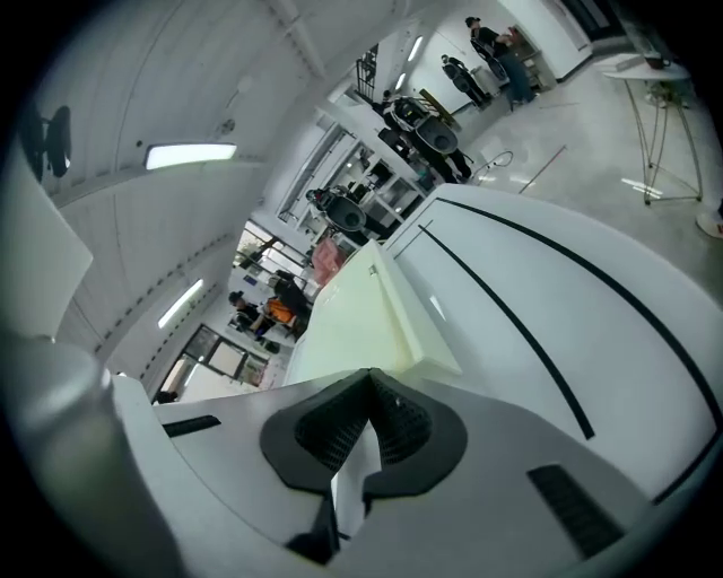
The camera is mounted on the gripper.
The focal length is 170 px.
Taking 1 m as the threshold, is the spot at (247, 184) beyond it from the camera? yes
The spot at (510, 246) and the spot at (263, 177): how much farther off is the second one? 2.58 m
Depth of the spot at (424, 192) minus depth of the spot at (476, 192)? 2.37 m
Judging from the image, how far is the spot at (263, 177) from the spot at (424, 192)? 3.11 m
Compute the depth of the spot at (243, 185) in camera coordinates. 2.55 m
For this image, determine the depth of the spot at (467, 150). 2.18 m
